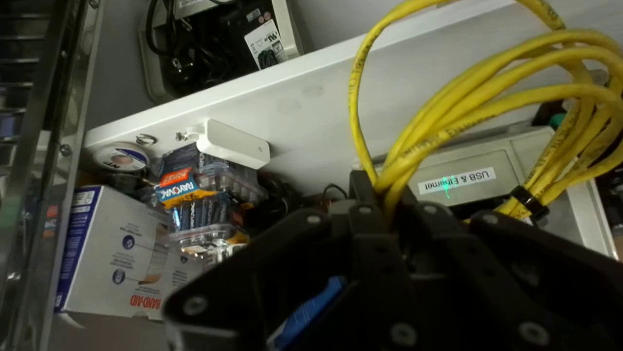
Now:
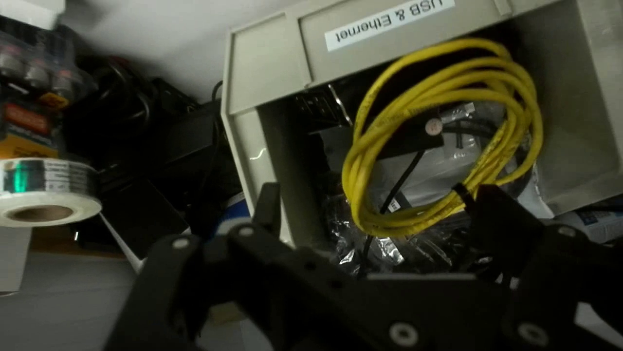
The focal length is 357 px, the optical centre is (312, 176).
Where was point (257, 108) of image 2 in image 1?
hidden
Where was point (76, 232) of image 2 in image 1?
hidden
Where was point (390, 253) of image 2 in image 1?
hidden
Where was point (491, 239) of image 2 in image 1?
on the gripper
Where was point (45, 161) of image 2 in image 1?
hidden
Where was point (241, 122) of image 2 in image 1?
hidden
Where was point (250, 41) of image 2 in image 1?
hidden
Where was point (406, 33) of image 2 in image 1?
[470, 188]
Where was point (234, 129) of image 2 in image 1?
hidden
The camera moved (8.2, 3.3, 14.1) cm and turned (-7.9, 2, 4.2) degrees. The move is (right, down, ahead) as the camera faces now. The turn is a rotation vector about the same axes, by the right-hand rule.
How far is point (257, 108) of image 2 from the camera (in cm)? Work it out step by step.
In image 1: hidden, so can't triangulate
Depth ≈ 21.4 cm
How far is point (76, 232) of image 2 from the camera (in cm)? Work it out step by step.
In image 1: hidden, so can't triangulate
Depth ≈ 31.9 cm
